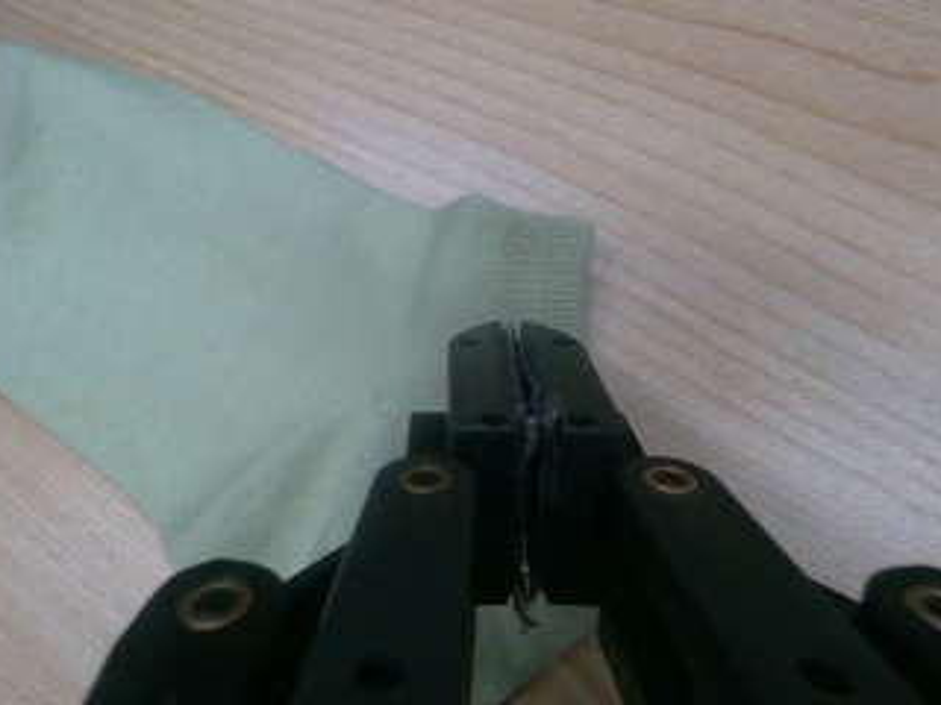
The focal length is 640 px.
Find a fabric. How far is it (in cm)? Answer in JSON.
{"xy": [192, 295], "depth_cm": 13.0}
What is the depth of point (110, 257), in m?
0.136
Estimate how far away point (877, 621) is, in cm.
5.4
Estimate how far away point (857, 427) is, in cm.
10.8
